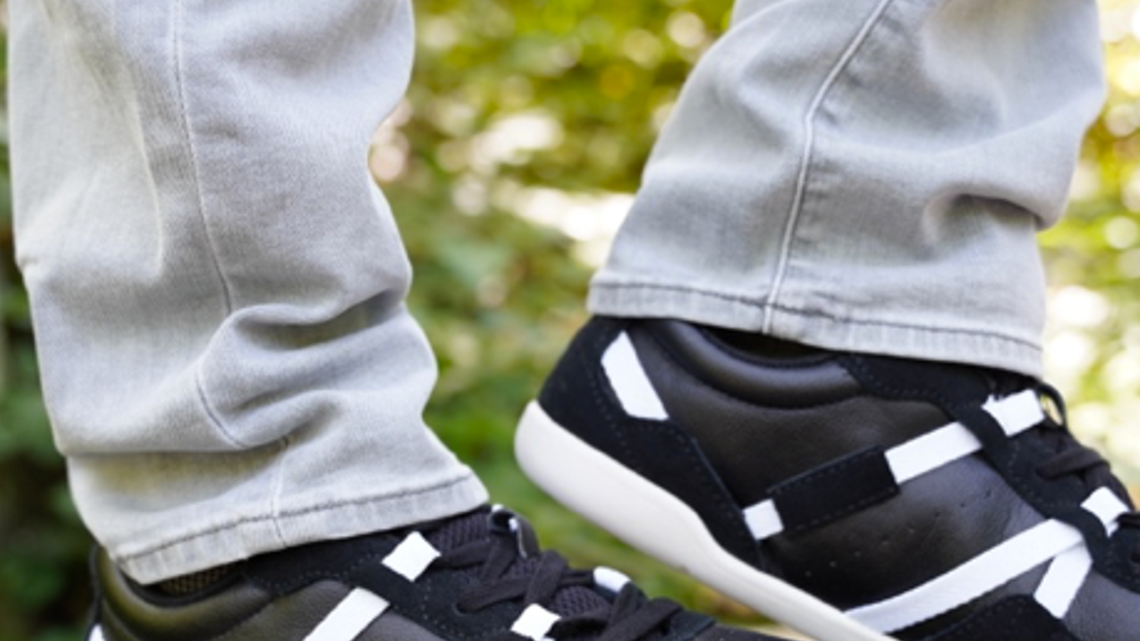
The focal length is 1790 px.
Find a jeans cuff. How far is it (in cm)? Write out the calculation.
Position in the image: (815, 324)
Opposite edges: (592, 289), (1039, 359)
Span in pixels = sqrt((1039 - 592)^2 + (359 - 289)^2) = 452 px
True span ≈ 15.4 cm
Depth = focal length * true span / span in pixels = 1790 * 15.4 / 452 = 61.0 cm
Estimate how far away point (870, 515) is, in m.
0.601
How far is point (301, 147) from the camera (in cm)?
52.8
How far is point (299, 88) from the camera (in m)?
0.535
